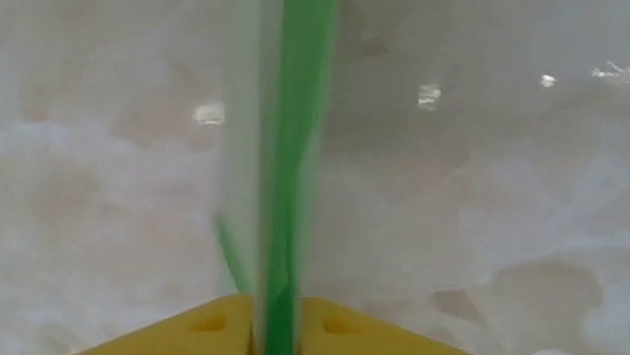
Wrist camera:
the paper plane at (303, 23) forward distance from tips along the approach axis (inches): 3.1
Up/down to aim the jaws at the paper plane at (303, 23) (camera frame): up
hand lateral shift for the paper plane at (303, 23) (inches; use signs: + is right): 0.3
